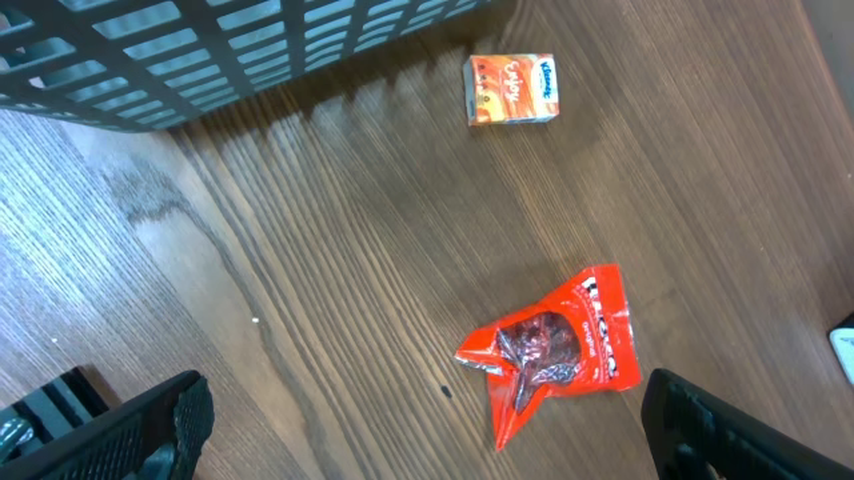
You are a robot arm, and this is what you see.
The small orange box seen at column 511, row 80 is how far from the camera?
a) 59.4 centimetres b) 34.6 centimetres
b
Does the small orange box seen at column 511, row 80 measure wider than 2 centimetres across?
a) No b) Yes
b
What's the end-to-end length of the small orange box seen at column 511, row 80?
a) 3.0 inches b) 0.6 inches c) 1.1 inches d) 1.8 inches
a
